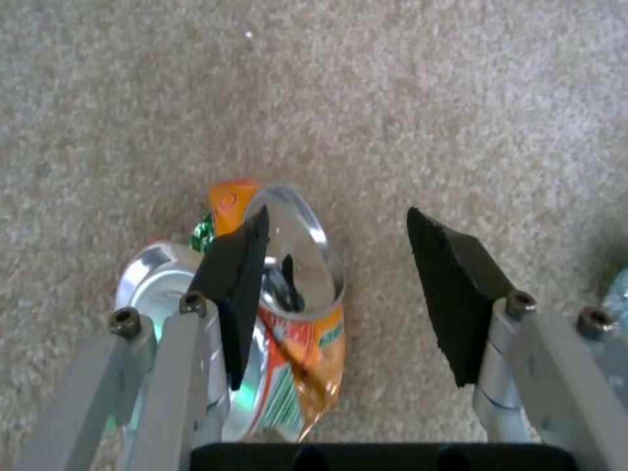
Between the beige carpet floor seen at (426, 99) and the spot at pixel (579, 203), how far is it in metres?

0.110

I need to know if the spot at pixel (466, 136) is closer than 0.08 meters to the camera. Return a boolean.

False

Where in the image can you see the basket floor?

Basket floor not found.

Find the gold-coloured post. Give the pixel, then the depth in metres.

No gold-coloured post in view.

